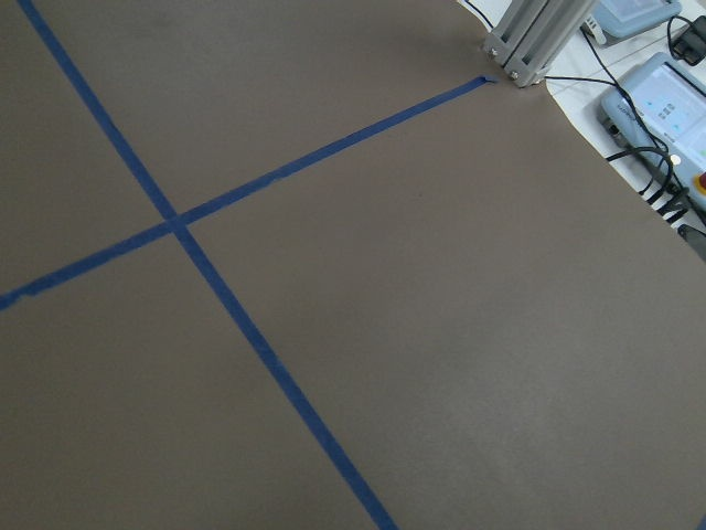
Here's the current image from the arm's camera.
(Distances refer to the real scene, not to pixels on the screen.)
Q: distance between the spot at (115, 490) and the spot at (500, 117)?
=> ~44.3 centimeters.
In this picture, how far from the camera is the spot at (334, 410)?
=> ~33.2 centimeters.
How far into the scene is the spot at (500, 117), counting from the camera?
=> ~50.2 centimeters.
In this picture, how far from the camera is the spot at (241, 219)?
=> ~37.5 centimeters.
